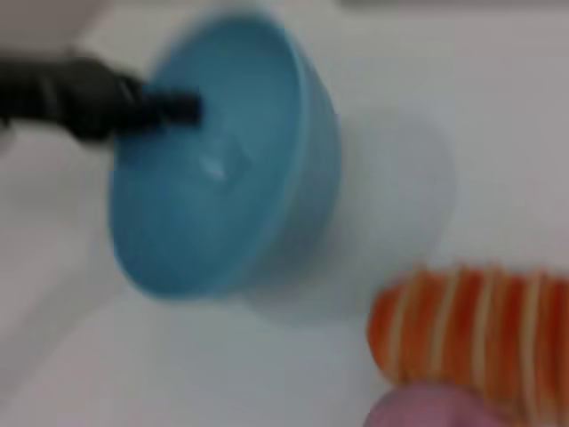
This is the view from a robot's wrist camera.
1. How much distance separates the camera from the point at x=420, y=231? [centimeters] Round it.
About 30 cm
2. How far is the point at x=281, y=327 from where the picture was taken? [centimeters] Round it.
About 31 cm
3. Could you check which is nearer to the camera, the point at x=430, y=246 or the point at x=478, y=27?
The point at x=430, y=246
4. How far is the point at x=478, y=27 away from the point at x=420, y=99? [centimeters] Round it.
About 6 cm
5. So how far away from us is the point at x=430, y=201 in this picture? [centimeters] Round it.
About 30 cm
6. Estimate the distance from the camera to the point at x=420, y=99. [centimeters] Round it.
About 35 cm
